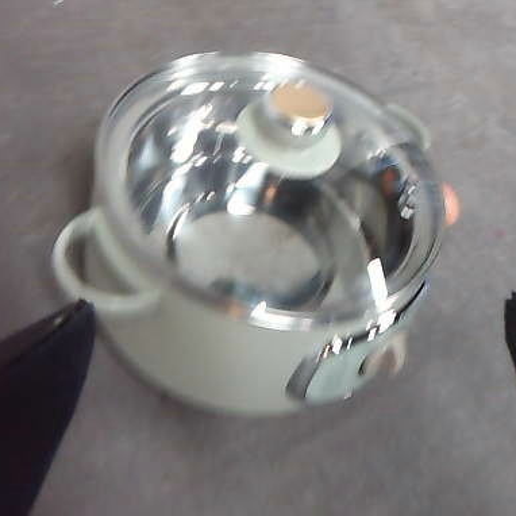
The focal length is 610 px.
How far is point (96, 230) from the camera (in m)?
0.371
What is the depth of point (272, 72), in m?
0.489
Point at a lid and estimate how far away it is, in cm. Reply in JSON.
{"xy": [265, 188], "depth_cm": 52.2}
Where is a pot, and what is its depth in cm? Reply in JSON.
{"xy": [258, 233], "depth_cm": 52.7}
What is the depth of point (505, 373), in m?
0.523
